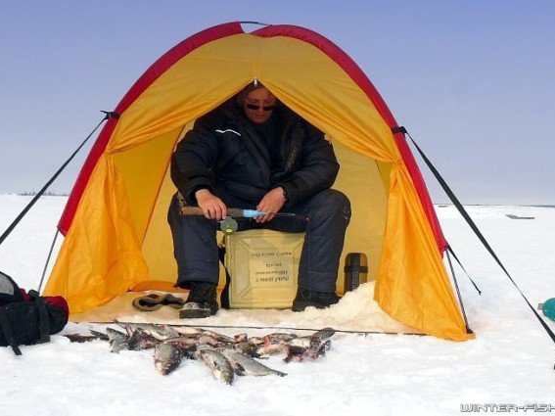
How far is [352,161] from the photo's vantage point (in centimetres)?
528

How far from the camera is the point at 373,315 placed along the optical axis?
384cm

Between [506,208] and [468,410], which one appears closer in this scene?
[468,410]

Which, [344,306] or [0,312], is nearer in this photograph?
[0,312]

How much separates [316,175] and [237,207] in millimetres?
692

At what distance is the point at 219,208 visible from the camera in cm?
384

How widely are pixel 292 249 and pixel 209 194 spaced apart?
78 cm

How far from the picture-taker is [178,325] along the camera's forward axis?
343 cm

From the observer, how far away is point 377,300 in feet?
12.5

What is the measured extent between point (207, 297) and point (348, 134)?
1.44 meters

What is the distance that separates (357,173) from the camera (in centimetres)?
528

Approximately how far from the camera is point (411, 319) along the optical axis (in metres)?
3.59

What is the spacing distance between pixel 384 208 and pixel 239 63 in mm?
1825

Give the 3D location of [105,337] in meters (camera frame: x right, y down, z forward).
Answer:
(-0.90, 0.68, 3.15)

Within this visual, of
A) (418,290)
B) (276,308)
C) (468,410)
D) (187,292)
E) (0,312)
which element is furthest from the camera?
(187,292)

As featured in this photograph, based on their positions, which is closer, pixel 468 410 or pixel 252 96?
pixel 468 410

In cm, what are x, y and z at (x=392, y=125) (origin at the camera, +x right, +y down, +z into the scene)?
(74, -53, 390)

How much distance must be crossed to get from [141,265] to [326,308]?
1337 mm

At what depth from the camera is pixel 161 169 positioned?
5.16 meters

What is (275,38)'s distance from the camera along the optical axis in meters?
4.42

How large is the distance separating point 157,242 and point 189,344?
2447mm

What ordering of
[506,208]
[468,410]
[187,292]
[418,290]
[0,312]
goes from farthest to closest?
[506,208]
[187,292]
[418,290]
[0,312]
[468,410]

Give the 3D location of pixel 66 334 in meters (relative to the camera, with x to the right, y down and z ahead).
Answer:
(-1.16, 0.69, 3.29)
